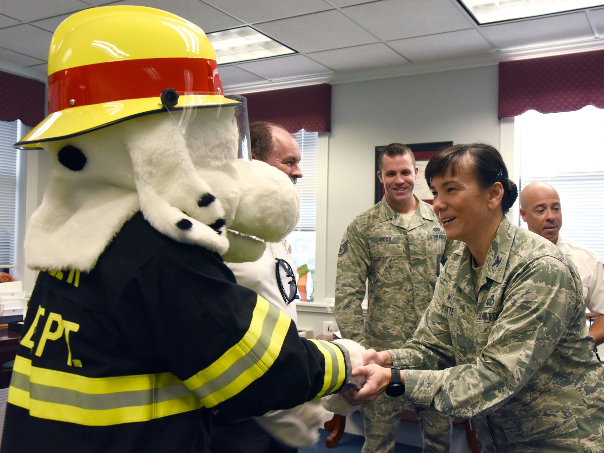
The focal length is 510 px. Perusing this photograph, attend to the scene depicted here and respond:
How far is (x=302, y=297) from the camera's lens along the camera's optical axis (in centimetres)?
523

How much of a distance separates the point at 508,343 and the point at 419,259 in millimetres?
1414

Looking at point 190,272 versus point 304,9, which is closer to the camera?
point 190,272

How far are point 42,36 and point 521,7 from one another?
3.65m

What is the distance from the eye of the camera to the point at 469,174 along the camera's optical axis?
1741mm

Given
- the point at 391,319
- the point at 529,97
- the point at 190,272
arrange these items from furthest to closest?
the point at 529,97 > the point at 391,319 > the point at 190,272

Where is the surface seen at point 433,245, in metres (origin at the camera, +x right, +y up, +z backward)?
(0.73, -0.11, -2.84)

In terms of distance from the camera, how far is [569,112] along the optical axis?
422 centimetres

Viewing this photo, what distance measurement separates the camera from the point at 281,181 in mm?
1045

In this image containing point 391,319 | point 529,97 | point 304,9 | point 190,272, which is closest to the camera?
point 190,272

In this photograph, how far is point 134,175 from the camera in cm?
91

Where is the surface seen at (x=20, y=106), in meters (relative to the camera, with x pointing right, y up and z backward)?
(-2.76, 1.18, -5.06)

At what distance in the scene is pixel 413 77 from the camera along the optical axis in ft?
15.5

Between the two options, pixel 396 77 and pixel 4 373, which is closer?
pixel 4 373

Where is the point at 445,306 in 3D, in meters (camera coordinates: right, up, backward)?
(0.52, -0.29, -1.84)

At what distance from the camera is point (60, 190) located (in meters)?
0.97

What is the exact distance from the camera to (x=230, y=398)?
0.89 metres

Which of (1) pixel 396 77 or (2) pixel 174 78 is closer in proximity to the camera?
(2) pixel 174 78

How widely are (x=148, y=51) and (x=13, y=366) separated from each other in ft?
2.14

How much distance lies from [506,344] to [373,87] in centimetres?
387

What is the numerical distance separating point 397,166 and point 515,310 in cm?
157

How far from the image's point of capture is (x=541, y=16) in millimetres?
3555

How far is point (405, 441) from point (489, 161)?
3031mm
